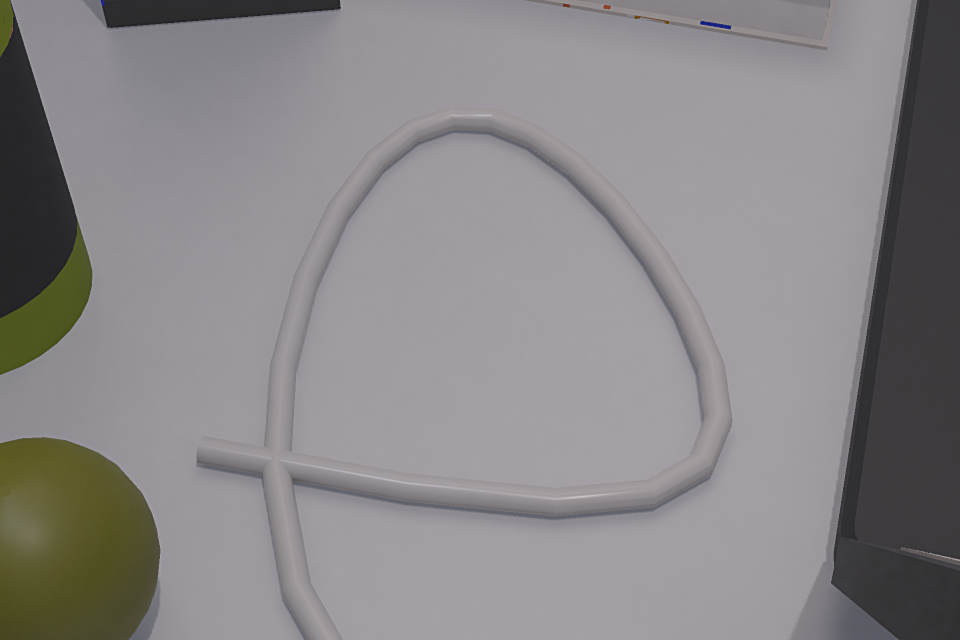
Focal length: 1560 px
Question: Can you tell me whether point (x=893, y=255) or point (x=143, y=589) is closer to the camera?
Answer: Point (x=143, y=589) is the nearer one.

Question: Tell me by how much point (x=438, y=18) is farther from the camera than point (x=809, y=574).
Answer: It's 10.0 centimetres farther away.

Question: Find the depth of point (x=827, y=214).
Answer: Close to 32.8 centimetres.

